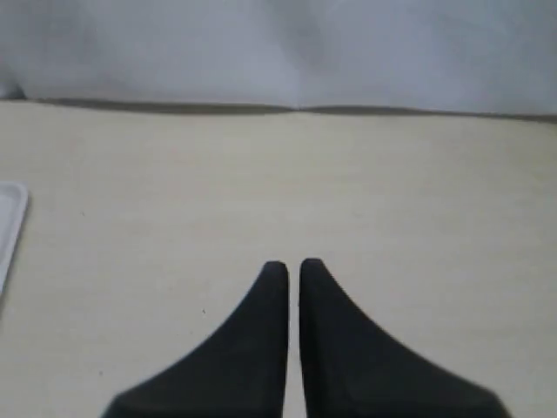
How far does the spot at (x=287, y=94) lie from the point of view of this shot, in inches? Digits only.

26.2

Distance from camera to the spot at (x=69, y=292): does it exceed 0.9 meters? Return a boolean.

false

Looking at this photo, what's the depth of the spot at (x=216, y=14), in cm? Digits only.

56.7

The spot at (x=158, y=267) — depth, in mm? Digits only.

474

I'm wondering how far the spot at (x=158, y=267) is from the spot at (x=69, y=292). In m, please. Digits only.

0.091

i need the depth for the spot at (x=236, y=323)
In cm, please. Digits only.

8.2

